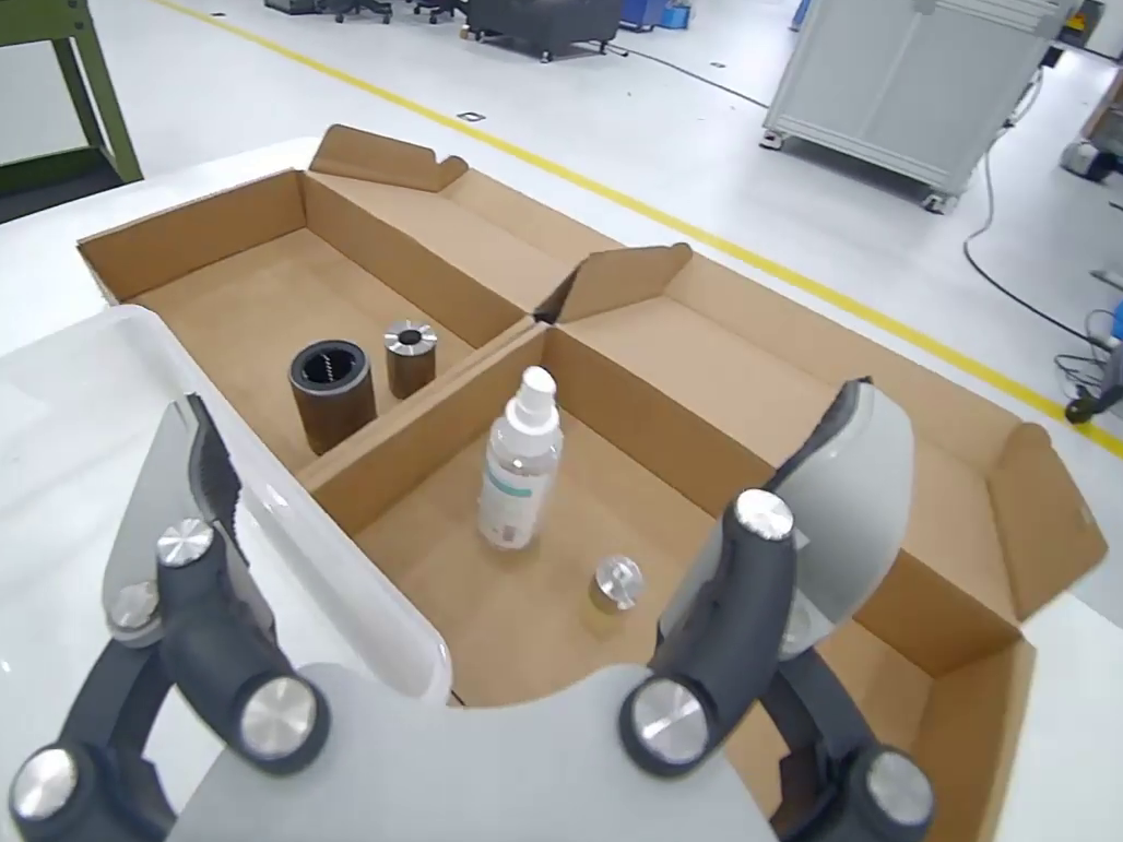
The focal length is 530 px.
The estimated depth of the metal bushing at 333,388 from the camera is 32 cm.
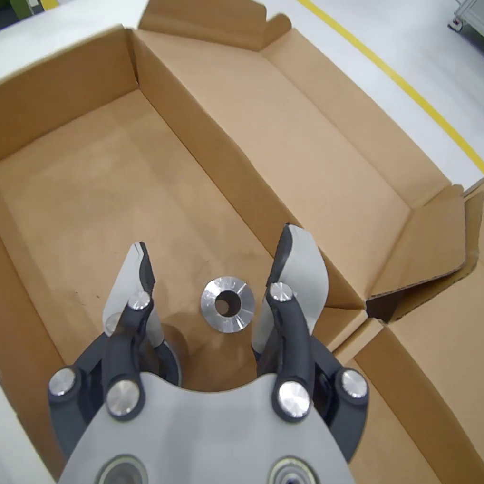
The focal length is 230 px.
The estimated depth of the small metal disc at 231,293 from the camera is 19 cm.
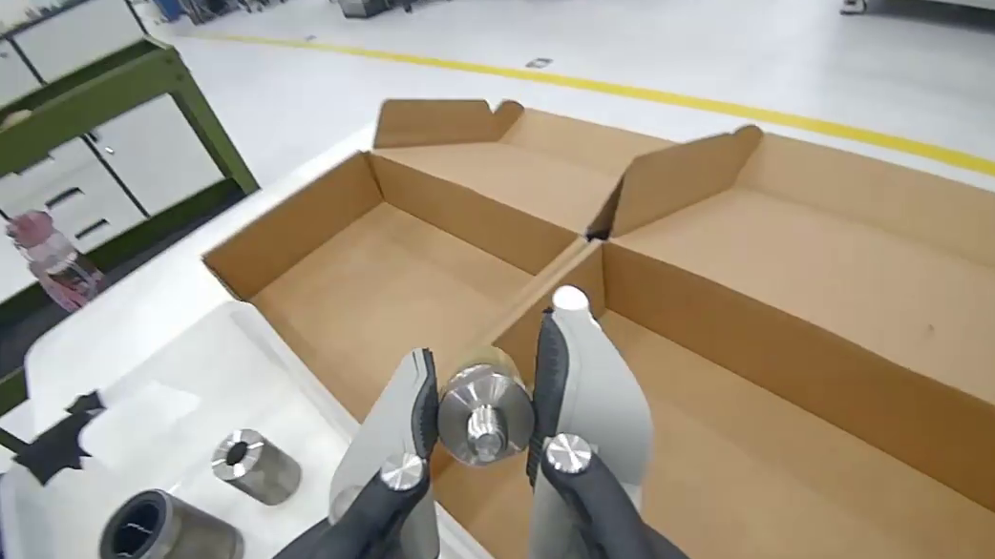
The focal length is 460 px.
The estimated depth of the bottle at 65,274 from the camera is 87 cm.
